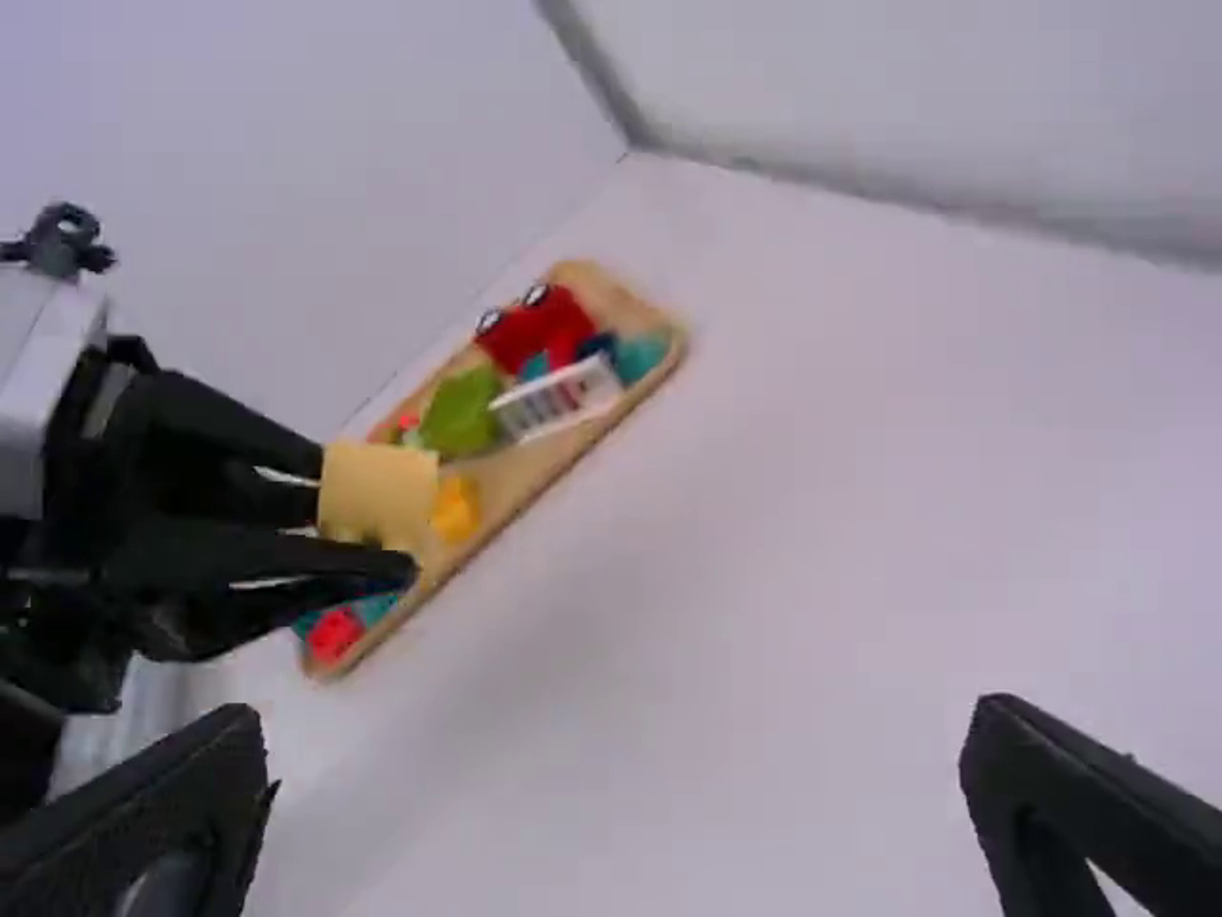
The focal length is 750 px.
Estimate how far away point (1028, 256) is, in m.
0.412
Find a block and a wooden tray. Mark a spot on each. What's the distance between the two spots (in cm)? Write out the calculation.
Block: pixel (455, 428), depth ≈ 57.7 cm
Wooden tray: pixel (510, 476), depth ≈ 56.5 cm
Difference across the image ≈ 5.7 cm
Depth difference = 57.7 − 56.5 = 1.2 cm
Distance = √(difference across the image² + depth difference²) = √(5.7² + 1.2²) = 5.8 cm
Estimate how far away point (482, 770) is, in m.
0.408
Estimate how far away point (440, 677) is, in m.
0.476
